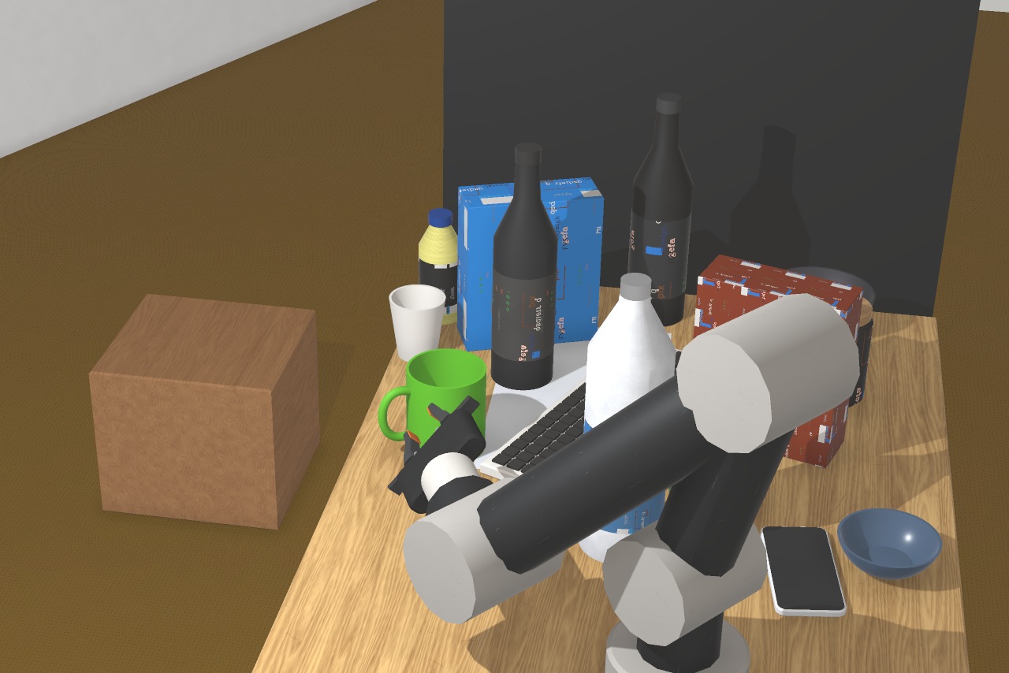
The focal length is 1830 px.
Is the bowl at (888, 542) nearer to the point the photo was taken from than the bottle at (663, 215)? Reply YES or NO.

YES

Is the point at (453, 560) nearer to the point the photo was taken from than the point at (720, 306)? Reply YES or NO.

YES

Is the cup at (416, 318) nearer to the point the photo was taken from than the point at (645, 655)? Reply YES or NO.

NO

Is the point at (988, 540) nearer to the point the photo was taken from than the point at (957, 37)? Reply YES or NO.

NO

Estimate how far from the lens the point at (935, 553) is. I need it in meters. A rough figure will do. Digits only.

1.9

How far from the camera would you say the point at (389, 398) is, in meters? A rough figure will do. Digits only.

2.0

